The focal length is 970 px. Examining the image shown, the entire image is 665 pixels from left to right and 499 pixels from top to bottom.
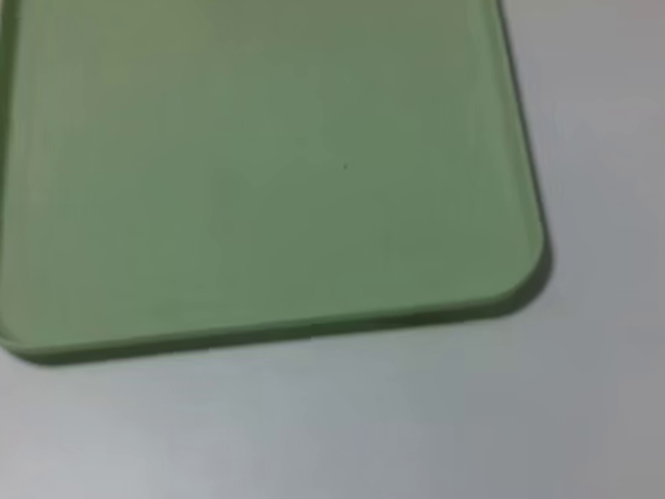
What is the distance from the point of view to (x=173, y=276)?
0.458m

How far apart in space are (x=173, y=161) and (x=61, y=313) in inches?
3.80

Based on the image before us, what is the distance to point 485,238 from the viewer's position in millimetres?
457

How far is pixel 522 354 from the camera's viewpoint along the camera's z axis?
428 mm

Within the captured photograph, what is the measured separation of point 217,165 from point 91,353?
0.115 meters

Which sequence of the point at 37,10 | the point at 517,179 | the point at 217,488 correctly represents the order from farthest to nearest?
the point at 37,10 > the point at 517,179 > the point at 217,488

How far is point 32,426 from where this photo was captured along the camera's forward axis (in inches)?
16.81

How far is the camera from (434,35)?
524mm

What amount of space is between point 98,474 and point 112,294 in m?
0.087

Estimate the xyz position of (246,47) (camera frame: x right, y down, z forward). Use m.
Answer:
(-0.047, -0.109, 0.529)

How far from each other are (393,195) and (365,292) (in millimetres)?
55

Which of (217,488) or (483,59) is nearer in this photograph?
(217,488)

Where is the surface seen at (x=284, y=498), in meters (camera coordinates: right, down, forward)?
(-0.020, 0.104, 0.402)

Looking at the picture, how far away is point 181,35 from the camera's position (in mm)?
536

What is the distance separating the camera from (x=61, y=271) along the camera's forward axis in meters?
0.465

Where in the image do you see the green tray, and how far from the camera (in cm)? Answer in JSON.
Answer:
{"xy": [10, 300], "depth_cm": 45.9}

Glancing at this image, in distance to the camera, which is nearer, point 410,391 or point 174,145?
point 410,391

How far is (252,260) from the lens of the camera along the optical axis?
46.0cm
